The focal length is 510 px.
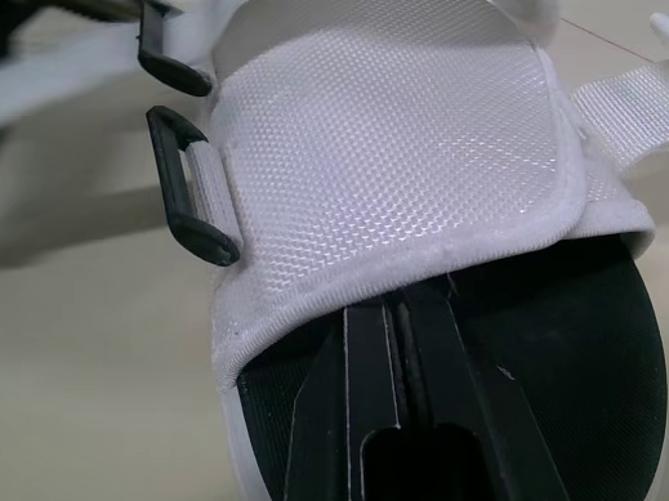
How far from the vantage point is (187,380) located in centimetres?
10.7

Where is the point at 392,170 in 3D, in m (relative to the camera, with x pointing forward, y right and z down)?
(0.093, 0.011, -0.015)

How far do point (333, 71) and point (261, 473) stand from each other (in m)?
0.084

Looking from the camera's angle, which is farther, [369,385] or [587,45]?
[587,45]

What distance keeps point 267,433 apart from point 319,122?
61 mm

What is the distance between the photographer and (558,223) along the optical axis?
86 mm

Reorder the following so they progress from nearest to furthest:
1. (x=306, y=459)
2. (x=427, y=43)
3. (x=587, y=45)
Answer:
(x=306, y=459) < (x=427, y=43) < (x=587, y=45)

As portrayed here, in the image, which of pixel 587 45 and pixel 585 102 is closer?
pixel 585 102

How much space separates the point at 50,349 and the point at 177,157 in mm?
54

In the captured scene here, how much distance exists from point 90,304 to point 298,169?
0.064 meters

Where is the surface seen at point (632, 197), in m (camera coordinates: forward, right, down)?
(0.105, 0.063, -0.011)

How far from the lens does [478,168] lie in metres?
0.094

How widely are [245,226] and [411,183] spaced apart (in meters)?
0.032

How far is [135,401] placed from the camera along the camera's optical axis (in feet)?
0.338

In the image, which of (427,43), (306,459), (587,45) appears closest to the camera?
(306,459)

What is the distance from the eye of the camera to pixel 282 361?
9.5cm

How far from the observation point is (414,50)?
0.117 metres

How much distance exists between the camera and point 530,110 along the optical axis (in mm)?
108

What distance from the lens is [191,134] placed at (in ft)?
0.341

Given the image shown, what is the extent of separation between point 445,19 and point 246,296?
8.4 cm

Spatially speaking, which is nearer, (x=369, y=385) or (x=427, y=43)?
(x=369, y=385)

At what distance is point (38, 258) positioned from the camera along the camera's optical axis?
13.4 centimetres

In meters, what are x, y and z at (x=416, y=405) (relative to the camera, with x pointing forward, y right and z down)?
(0.061, 0.010, 0.019)
